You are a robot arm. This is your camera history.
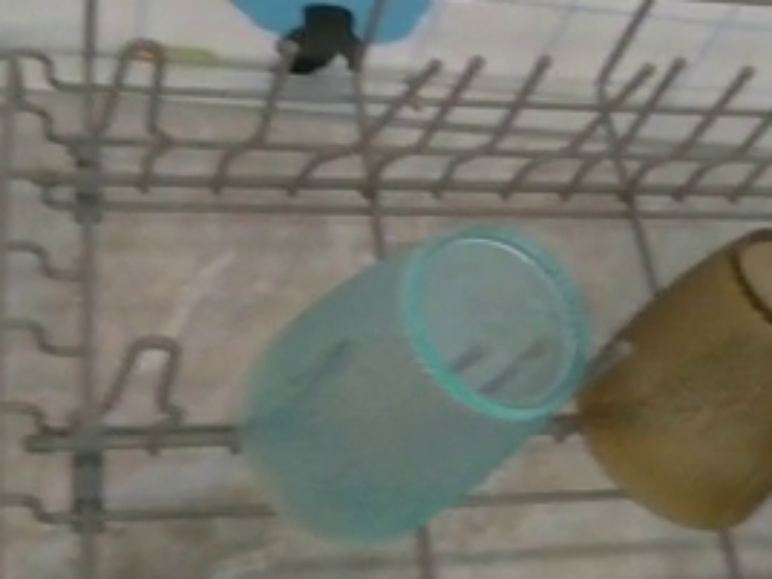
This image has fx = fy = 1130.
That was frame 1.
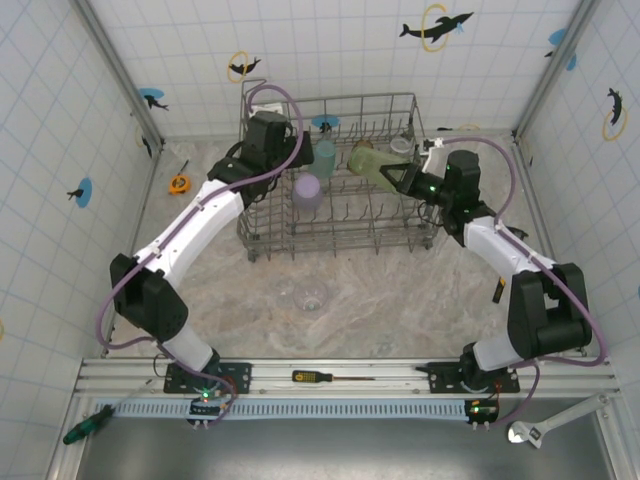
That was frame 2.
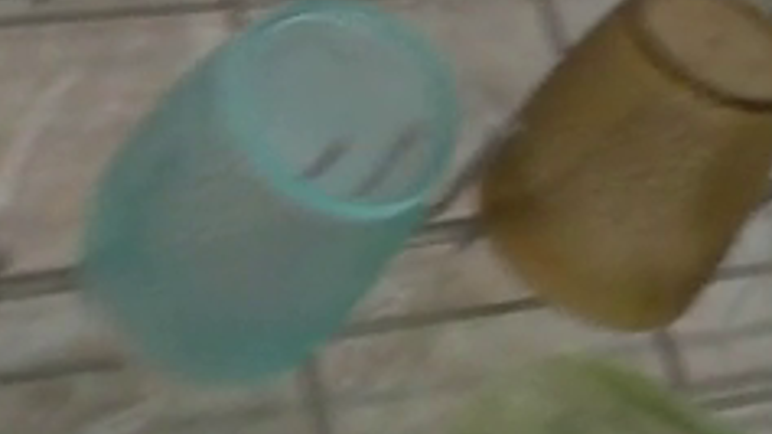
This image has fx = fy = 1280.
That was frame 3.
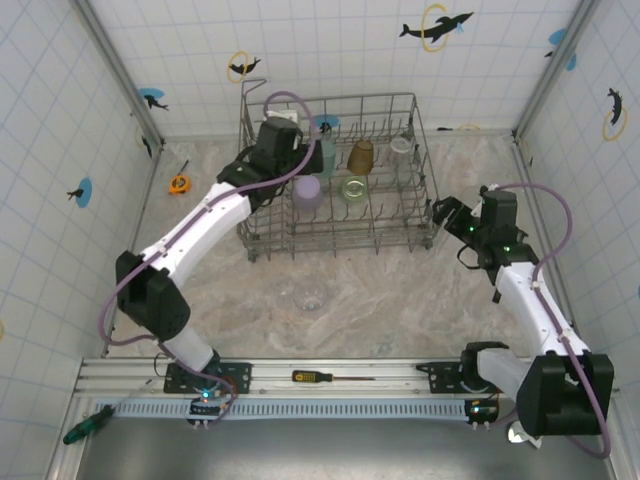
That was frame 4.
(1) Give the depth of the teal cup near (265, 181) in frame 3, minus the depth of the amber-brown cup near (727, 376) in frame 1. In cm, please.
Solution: -6.6 cm
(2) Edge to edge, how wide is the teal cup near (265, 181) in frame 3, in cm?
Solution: roughly 6.6 cm
